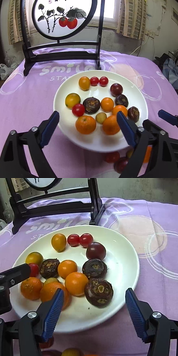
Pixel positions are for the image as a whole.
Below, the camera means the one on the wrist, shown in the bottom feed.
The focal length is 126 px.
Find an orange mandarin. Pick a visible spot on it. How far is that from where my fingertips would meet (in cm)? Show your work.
Where the fingertips would meet: pixel (96, 293), depth ≈ 12.9 cm
Orange mandarin: pixel (76, 284), depth ≈ 18.3 cm
Ahead = object depth - fingertip depth = 18.3 - 12.9 = 5.4 cm
Right of the fingertips ≈ -2.9 cm
Down from the fingertips ≈ 0.1 cm
Straight-line distance = √(ahead² + right² + down²) = √(5.4² + (-2.9)² + 0.1²) = 6.1 cm
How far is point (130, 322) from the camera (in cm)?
16.3
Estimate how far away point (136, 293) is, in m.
0.195
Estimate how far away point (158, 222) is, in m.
0.311
